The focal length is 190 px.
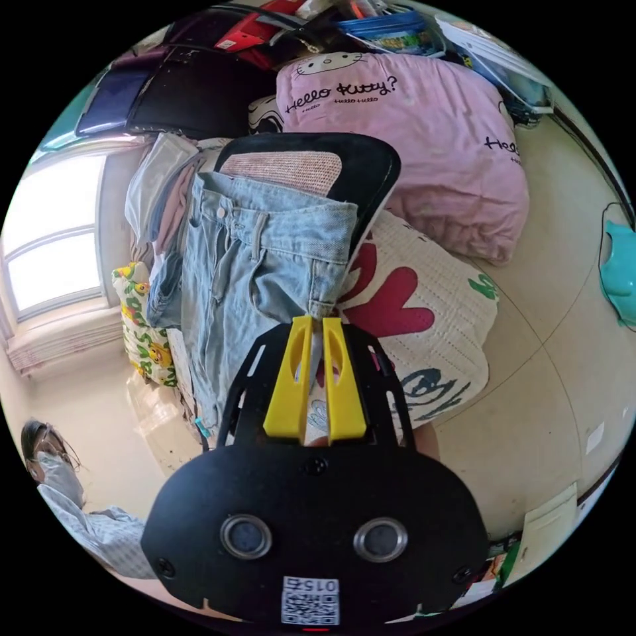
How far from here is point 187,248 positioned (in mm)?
374

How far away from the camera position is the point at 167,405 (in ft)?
4.788

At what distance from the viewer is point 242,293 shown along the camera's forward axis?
24.5 centimetres

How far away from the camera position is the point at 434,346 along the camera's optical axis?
135 millimetres

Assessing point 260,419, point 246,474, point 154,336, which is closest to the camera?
point 246,474

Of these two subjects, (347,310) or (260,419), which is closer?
(260,419)

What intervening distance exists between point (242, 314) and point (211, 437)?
1259 mm

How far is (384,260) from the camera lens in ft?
0.497

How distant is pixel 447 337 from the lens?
132mm

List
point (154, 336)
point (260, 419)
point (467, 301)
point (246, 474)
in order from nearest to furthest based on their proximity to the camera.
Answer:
point (246, 474)
point (260, 419)
point (467, 301)
point (154, 336)

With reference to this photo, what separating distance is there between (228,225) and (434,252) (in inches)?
10.78

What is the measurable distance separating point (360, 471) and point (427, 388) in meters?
0.138

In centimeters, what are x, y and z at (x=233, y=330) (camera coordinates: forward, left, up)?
(30.4, 14.3, -1.4)

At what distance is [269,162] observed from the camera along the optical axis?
0.209m

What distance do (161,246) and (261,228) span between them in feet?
1.795

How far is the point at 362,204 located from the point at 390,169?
0.164 feet

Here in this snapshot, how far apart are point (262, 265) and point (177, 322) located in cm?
52.8

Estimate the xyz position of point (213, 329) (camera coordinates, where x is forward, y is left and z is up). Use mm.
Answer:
(338, 203, -14)

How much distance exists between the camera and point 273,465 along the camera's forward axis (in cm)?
4.4

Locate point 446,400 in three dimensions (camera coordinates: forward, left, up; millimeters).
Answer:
(151, -131, -78)

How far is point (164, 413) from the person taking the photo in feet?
4.616

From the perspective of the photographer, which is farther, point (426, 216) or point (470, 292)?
point (426, 216)

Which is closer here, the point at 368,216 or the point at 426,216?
the point at 368,216
